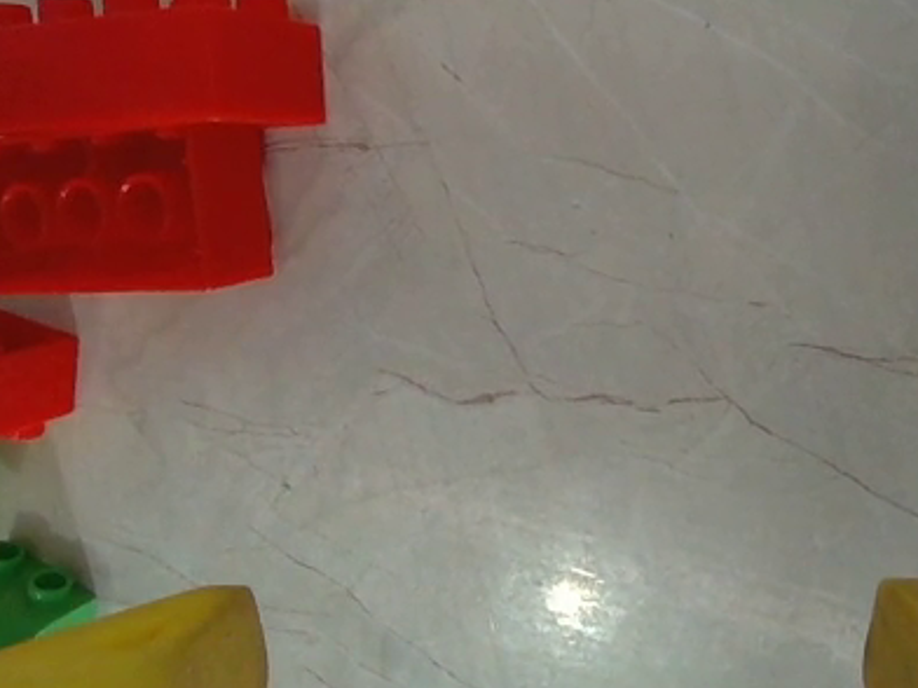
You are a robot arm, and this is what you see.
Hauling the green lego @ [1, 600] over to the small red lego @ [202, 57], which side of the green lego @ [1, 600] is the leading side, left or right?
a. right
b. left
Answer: a.
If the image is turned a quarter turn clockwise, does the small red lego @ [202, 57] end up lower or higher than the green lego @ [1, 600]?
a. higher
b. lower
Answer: b.
